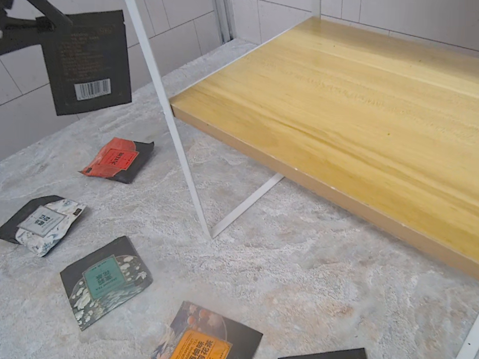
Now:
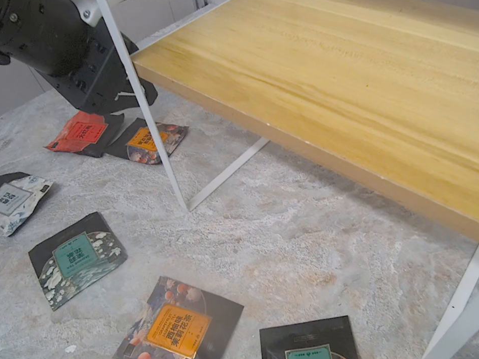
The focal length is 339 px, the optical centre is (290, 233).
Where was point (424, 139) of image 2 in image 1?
[443, 188]
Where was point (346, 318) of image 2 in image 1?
[362, 351]
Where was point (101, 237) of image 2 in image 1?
[128, 260]
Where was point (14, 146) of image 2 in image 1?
[50, 170]
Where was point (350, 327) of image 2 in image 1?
out of view
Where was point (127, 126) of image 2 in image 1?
[157, 154]
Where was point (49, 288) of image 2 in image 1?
[78, 308]
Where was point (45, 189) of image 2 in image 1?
[77, 212]
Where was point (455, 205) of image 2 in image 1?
[472, 255]
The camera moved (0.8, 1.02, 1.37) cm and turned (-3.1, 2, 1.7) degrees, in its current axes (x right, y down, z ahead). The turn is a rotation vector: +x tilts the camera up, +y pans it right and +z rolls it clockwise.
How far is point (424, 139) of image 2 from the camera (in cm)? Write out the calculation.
Match in image 1: (443, 188)
Lens distortion: small, but non-square pixels can throw off triangulation
Depth ≈ 18.6 cm
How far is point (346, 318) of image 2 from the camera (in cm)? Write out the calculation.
Match in image 1: (362, 351)
Lens distortion: small, but non-square pixels can throw off triangulation
Depth ≈ 30.2 cm
